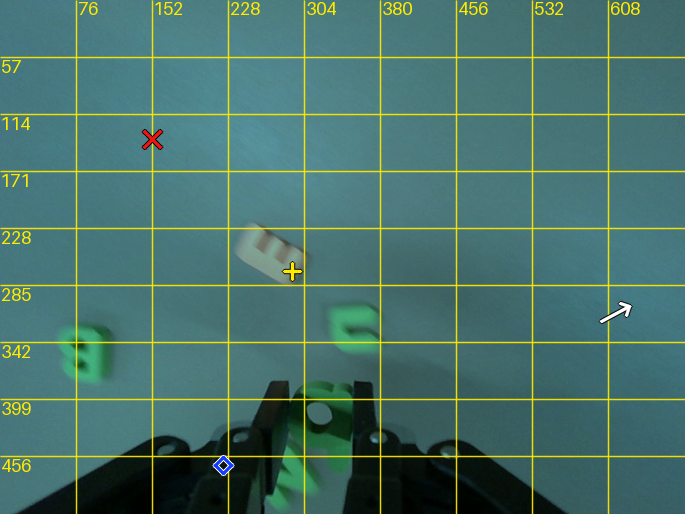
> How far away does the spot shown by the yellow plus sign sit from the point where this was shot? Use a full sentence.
The spot shown by the yellow plus sign sits 21.6 cm from the camera.
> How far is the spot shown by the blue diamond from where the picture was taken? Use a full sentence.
The spot shown by the blue diamond has a depth from the camera of 10.8 cm.
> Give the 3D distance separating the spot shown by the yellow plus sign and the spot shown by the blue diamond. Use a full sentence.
The estimated distance from the spot shown by the blue diamond to the spot shown by the yellow plus sign is 11.8 cm.
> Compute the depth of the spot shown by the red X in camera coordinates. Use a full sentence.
The spot shown by the red X appears at a camera distance of 22.0 cm.
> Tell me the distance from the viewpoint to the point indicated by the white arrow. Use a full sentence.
The depth of the point indicated by the white arrow is 21.2 cm.
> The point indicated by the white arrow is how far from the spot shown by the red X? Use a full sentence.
The Euclidean distance from the spot shown by the red X to the point indicated by the white arrow measures 26.5 cm.
